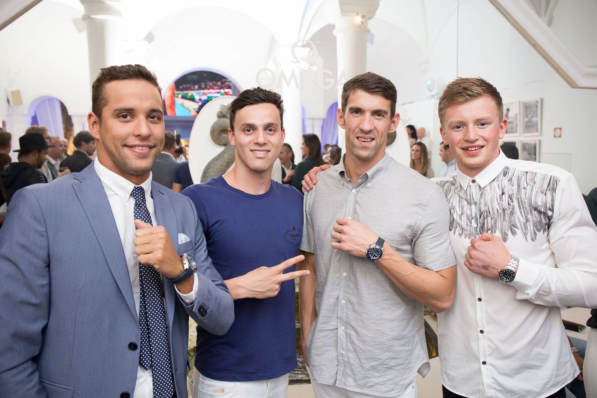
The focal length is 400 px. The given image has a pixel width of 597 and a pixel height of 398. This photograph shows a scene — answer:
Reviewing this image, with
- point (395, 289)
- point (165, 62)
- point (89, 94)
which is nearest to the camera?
point (395, 289)

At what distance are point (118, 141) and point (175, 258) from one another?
434 mm

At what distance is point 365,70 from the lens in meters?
5.41

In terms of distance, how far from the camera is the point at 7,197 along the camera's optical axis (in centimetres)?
351

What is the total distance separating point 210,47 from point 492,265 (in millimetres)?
5725

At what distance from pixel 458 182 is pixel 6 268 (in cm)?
170

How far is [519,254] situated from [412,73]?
4.71m

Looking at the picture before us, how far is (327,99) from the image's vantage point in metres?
5.15

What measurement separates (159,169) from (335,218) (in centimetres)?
316

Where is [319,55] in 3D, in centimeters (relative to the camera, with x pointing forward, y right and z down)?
(518, 27, -185)

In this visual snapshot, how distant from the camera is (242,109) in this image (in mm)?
1819

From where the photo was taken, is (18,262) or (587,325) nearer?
(18,262)

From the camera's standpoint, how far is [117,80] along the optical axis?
52.7 inches

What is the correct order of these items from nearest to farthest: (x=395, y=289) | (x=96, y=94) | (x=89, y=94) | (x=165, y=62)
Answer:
(x=96, y=94) < (x=395, y=289) < (x=89, y=94) < (x=165, y=62)

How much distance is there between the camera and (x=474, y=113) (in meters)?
1.67

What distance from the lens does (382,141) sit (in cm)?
171

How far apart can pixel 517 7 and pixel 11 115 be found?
557 cm

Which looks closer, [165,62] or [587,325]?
[587,325]

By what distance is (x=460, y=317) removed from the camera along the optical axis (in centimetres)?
170

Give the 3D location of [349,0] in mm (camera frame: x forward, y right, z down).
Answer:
(5266, 660, -2592)

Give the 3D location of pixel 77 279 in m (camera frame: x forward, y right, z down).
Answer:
(1.18, -0.64, 0.23)

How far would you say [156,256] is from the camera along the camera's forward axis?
117 cm

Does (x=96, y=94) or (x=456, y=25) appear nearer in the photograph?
(x=96, y=94)
